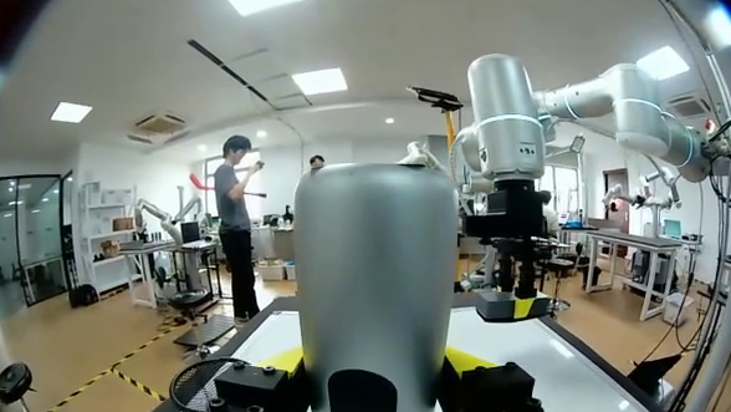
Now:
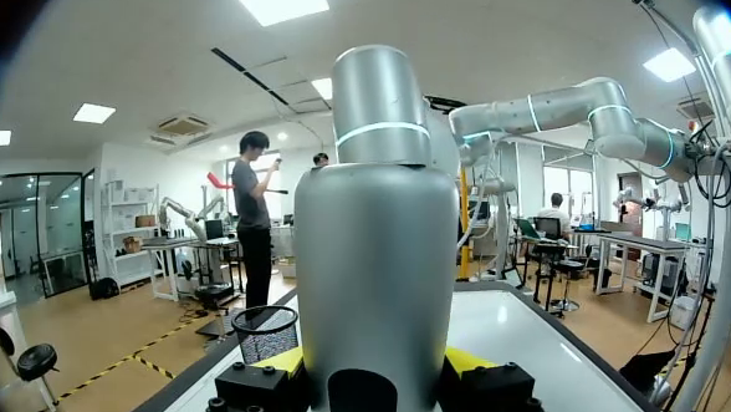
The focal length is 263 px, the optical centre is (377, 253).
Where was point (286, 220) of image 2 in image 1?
[265, 221]
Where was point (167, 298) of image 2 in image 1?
[145, 304]
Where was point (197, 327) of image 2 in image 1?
[175, 337]
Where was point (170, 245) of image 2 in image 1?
[147, 249]
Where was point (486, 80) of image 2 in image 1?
hidden
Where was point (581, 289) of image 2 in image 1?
[569, 287]
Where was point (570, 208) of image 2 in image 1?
[555, 205]
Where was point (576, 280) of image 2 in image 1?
[564, 278]
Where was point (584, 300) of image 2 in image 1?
[574, 298]
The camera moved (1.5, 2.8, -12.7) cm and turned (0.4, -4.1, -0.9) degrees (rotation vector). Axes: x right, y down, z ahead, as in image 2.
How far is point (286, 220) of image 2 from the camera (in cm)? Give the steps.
In image 1: (265, 221)
Lens distortion: too large to triangulate
Depth by eye ≈ 532.9 cm
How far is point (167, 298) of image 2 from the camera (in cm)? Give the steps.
In image 1: (145, 304)
Lens distortion: too large to triangulate
Depth by eye ≈ 269.9 cm
